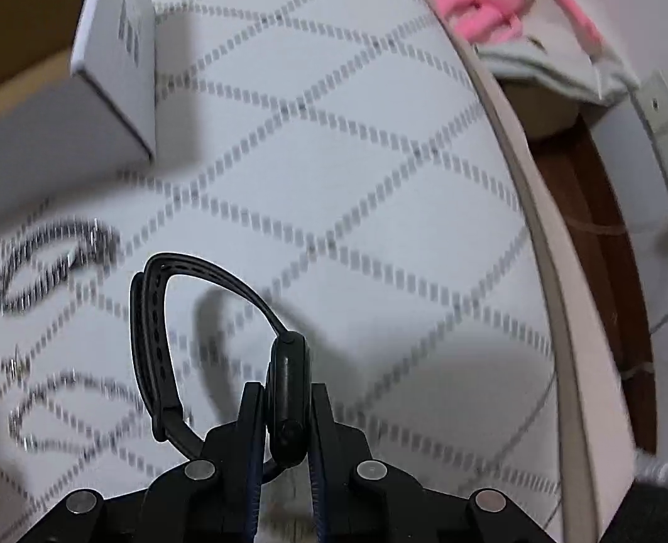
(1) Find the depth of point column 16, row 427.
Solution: approximately 130 mm
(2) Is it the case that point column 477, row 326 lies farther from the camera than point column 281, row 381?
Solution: yes
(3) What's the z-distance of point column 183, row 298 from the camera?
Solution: approximately 147 mm
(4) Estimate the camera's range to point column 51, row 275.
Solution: approximately 146 mm
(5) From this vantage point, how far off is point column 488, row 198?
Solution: approximately 159 mm
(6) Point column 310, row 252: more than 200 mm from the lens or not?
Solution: no
